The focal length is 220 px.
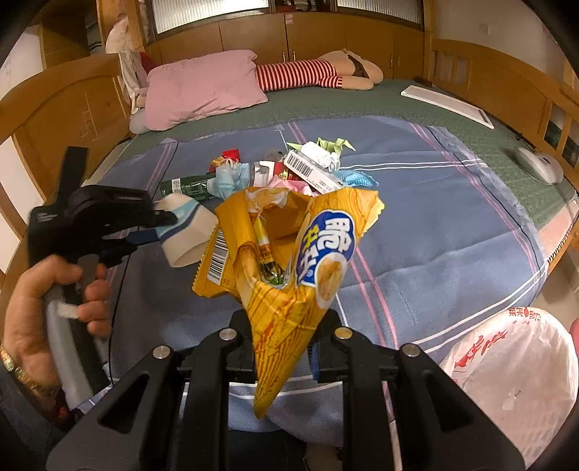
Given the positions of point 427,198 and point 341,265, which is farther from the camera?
point 427,198

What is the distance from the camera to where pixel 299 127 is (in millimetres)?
521

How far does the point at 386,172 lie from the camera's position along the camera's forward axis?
1.184 ft

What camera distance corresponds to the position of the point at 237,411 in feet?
0.50

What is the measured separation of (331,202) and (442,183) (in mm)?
379

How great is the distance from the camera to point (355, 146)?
43.0 cm

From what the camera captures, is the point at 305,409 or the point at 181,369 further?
the point at 305,409

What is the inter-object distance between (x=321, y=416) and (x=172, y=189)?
364 millimetres

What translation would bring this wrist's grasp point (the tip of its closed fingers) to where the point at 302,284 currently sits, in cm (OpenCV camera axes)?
(0.4, -2.1, -6.1)

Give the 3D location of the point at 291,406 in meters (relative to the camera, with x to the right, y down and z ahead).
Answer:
(0.004, 0.152, 0.155)

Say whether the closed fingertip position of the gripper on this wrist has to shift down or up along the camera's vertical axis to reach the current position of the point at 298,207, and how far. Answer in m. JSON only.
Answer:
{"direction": "up", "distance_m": 0.050}

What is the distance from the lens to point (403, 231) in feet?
0.88

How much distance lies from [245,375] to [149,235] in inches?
8.58

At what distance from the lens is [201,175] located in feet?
1.10

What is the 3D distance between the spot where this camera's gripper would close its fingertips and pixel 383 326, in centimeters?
12.5

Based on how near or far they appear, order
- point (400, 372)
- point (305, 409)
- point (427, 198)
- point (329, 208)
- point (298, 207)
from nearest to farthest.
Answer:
point (400, 372)
point (329, 208)
point (298, 207)
point (305, 409)
point (427, 198)

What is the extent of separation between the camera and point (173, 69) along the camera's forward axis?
0.68 metres

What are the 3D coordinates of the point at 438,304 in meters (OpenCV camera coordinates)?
(0.167, 0.076, 0.195)

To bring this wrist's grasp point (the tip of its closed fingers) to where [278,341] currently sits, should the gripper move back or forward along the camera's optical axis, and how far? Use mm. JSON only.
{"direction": "back", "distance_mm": 61}

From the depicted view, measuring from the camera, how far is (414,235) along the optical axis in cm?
26.2

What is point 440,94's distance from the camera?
0.90 m

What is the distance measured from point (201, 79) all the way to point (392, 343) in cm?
99.3

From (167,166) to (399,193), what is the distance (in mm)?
503

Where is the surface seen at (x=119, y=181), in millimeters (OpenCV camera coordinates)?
(-441, -142, 457)

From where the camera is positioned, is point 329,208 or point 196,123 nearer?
point 329,208

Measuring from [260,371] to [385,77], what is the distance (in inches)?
68.63

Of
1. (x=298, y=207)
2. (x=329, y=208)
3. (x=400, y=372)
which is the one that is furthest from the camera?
(x=298, y=207)
